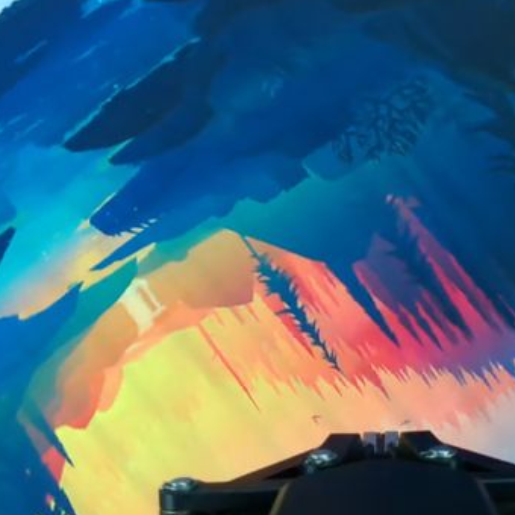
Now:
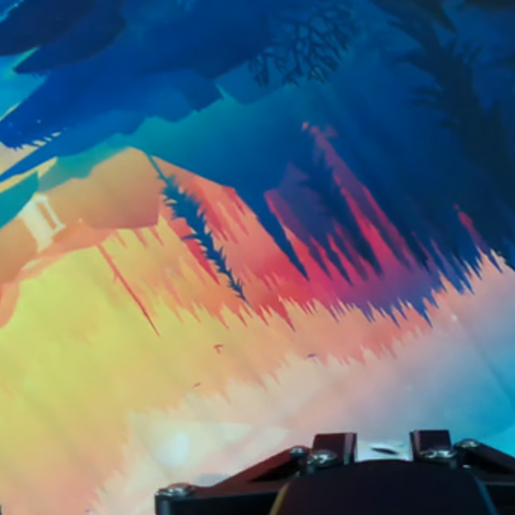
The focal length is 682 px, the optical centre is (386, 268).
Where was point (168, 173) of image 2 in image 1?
[261, 251]
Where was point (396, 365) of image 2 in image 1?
[490, 428]
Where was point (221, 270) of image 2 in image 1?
[316, 342]
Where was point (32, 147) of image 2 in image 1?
[130, 234]
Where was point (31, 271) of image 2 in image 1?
[133, 354]
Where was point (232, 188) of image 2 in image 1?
[322, 262]
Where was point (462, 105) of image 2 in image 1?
out of view
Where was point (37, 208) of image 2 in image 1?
[137, 292]
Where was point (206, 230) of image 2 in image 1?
[299, 305]
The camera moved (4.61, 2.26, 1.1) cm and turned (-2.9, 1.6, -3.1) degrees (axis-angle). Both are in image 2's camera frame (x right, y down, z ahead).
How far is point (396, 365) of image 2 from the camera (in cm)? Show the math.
Match in image 1: (490, 428)
Lens distortion: small
With the camera's turn undone = (490, 428) rotated by (2.9, -1.6, 3.1) degrees = (462, 396)
Disparity in x = 462 − 396 = 66 px
Pixels from centre = 462 − 386 = 76 px
Depth = (focal length × move right − pixels from centre × move ahead) ÷ disparity = (682 × 4.61 − 76 × 1.1) ÷ 66 = (3144.02 − 83.6) ÷ 66 = 3060.42 ÷ 66 = 46.4 cm
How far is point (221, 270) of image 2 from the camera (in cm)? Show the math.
Match in image 1: (316, 342)
Lens distortion: small
With the camera's turn undone = (316, 342) rotated by (2.9, -1.6, 3.1) degrees = (294, 303)
Disparity in x = 294 − 221 = 73 px
Pixels from centre = 294 − 386 = -92 px
Depth = (focal length × move right − pixels from centre × move ahead) ÷ disparity = (682 × 4.61 − (-92) × 1.1) ÷ 73 = (3144.02 − (-101.2)) ÷ 73 = 3245.22 ÷ 73 = 44.5 cm
